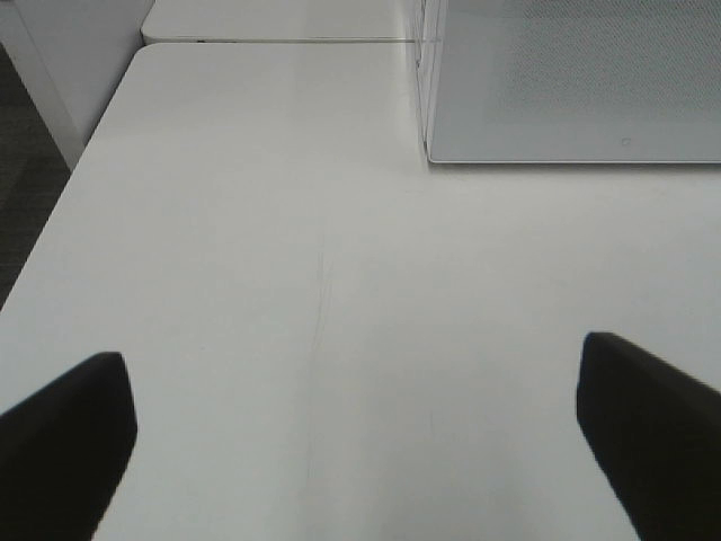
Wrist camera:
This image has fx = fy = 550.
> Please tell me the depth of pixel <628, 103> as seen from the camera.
48.0 cm
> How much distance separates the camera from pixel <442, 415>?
38.0 cm
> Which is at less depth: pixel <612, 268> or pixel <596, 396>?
pixel <596, 396>
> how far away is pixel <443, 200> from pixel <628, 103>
17.5 cm
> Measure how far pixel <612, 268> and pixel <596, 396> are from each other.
38.2 cm
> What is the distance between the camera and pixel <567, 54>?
44.7 cm
